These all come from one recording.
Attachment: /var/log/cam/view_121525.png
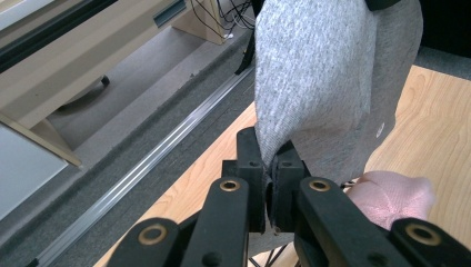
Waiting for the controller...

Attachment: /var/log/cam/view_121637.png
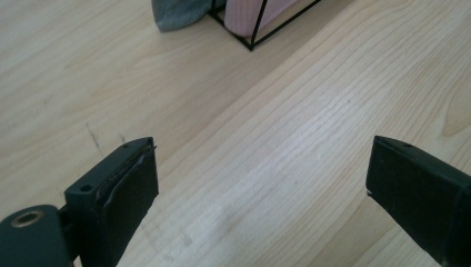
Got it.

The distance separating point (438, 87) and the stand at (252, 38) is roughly 0.156 m.
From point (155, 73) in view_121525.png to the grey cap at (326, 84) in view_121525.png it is 1.657 m.
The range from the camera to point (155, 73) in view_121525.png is 1.602 m.
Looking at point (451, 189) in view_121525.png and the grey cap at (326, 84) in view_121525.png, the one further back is point (451, 189) in view_121525.png.
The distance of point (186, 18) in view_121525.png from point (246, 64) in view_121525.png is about 0.616 m.
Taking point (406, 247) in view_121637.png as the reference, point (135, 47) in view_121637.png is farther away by 0.099 m.
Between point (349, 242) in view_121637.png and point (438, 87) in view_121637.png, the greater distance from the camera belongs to point (438, 87) in view_121637.png.
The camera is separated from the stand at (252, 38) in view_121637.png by 0.220 m.
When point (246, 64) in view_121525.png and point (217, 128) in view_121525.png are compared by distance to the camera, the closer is point (217, 128) in view_121525.png.
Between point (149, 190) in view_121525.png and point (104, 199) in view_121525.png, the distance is 0.225 m.
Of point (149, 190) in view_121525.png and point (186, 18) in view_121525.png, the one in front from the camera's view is point (149, 190) in view_121525.png.
